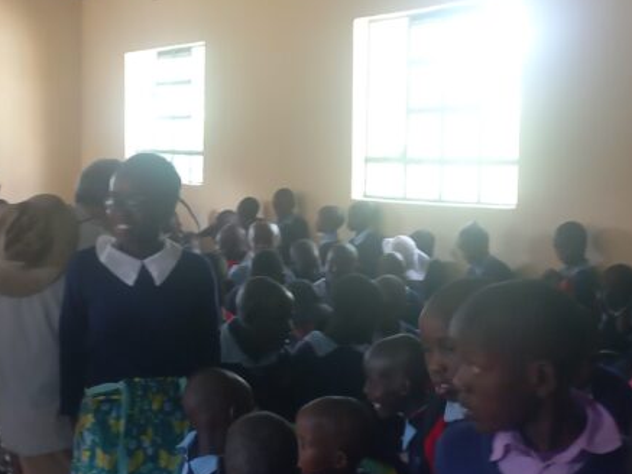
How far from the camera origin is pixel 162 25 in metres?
10.1

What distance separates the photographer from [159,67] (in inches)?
407

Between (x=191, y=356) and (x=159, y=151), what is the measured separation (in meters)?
8.16

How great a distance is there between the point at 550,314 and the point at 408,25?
19.1 feet

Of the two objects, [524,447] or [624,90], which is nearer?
[524,447]

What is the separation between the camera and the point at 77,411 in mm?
2575

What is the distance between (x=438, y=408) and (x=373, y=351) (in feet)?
1.19

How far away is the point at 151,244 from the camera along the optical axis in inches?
97.8

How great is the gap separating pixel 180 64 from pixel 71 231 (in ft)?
24.5

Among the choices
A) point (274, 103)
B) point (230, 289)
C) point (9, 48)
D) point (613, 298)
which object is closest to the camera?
point (230, 289)

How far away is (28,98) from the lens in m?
11.3

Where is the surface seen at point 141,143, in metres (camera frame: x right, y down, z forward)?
(-1.98, -1.05, 10.79)

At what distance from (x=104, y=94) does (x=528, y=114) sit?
6.31m

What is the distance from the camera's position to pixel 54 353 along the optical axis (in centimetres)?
276

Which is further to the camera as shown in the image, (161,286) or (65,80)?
(65,80)

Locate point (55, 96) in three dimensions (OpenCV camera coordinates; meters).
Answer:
(-3.17, -1.72, 11.55)

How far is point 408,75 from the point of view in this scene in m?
7.30

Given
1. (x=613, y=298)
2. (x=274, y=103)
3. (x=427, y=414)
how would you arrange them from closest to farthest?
(x=427, y=414), (x=613, y=298), (x=274, y=103)

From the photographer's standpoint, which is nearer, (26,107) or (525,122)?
(525,122)

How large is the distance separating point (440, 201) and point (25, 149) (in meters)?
6.18

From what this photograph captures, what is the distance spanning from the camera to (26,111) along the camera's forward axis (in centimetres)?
1133

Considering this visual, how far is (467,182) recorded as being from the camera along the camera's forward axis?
6.95 m

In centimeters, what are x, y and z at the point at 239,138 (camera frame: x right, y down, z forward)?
(-72, -93, 898)
